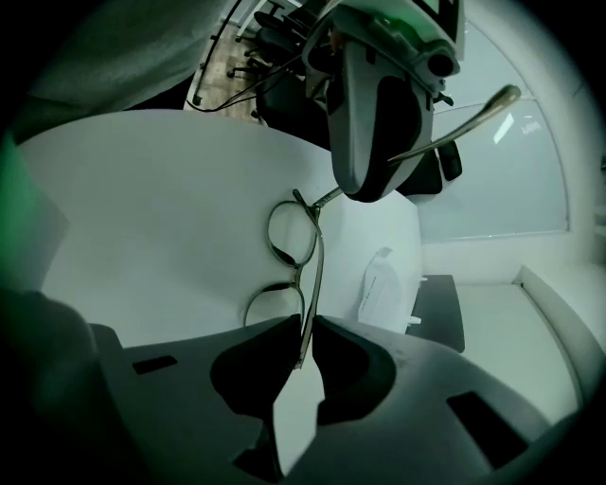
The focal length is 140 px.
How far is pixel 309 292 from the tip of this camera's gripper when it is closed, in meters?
0.037

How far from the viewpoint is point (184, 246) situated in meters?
0.076

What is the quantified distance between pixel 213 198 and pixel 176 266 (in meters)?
0.052

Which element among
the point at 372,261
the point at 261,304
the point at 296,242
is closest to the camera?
the point at 261,304

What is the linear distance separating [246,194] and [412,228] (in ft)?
2.903

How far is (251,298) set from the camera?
4.05 inches

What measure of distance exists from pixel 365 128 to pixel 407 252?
0.595m

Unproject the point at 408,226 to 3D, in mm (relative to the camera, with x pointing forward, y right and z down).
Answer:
(587, 489, -78)

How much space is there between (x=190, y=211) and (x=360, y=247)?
0.705ft

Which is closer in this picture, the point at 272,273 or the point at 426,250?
the point at 272,273

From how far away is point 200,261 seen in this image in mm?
82

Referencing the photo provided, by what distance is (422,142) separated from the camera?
0.279 feet

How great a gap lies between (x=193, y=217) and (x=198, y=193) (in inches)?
0.67

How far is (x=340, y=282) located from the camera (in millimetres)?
176

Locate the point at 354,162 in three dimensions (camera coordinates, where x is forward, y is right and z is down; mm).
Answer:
(76, 30, -48)

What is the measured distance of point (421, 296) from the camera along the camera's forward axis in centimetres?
72.3

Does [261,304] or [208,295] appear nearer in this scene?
[208,295]

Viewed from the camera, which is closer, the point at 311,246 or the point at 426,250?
the point at 311,246

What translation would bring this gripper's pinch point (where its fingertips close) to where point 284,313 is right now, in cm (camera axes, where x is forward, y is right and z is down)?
(1.4, -1.1, 1.0)

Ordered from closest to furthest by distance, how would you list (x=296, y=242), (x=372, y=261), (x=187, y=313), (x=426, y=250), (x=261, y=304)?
(x=187, y=313) < (x=261, y=304) < (x=296, y=242) < (x=372, y=261) < (x=426, y=250)

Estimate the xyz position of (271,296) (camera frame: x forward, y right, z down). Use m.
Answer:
(0.114, -0.028, 0.044)

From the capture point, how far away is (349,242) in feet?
0.643

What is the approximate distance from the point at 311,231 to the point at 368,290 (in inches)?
6.21

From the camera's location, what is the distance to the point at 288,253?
12.8cm

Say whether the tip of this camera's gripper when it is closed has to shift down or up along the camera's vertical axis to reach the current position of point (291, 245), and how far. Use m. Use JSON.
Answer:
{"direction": "up", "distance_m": 0.051}

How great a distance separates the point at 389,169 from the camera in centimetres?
8.3

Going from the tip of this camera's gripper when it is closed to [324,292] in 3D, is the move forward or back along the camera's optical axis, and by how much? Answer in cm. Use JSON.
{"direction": "forward", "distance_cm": 4.9}
